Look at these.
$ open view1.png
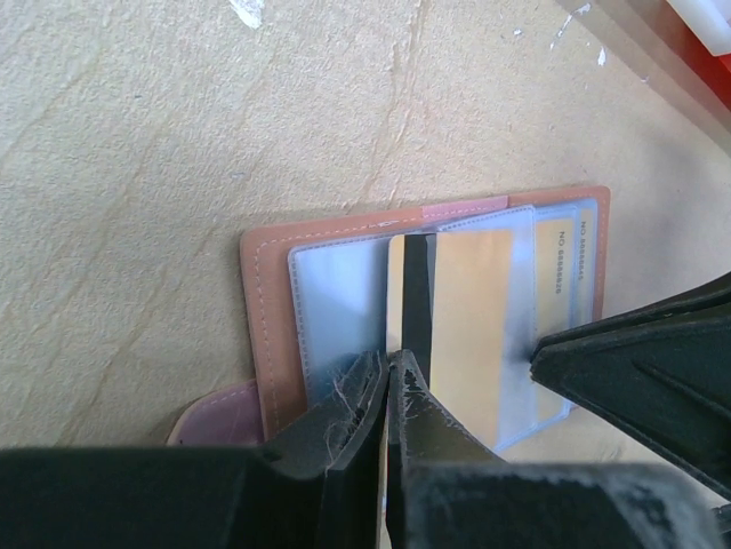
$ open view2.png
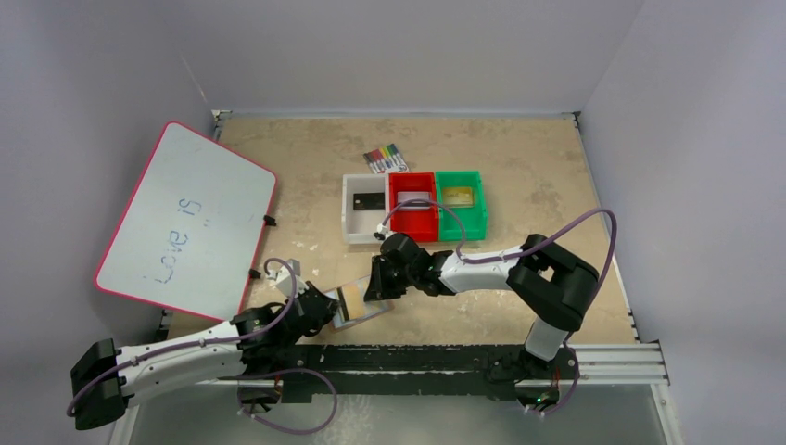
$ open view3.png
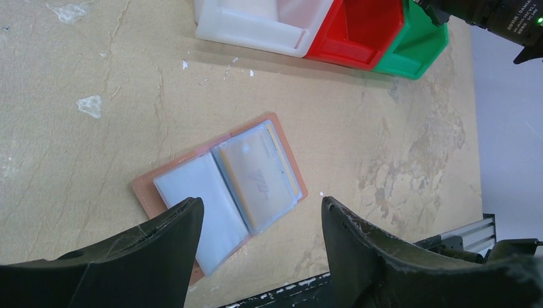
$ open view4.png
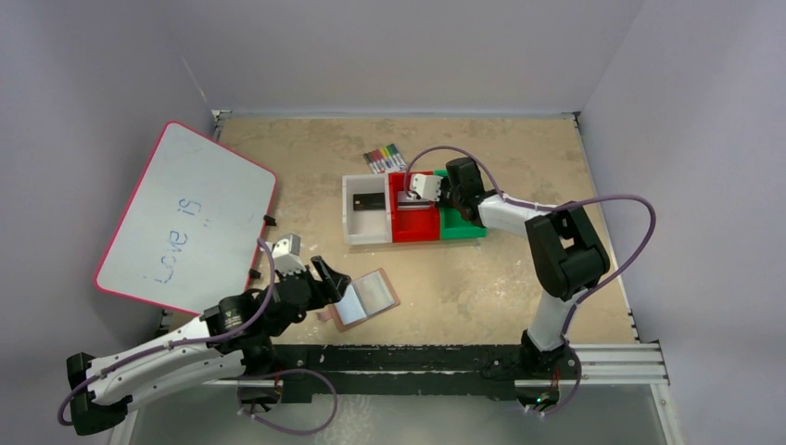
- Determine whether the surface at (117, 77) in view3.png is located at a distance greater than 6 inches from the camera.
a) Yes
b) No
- a)
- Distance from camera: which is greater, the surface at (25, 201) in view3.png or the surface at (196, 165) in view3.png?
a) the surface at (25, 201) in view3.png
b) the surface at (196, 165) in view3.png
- b)
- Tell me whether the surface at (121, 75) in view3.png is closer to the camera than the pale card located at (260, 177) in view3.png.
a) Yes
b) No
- a)
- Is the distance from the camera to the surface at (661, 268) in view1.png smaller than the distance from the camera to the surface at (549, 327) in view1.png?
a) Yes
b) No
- b)
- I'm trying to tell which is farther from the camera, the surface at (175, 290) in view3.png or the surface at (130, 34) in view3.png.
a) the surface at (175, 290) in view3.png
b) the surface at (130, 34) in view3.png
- b)
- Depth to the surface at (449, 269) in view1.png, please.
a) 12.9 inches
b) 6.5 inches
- b)
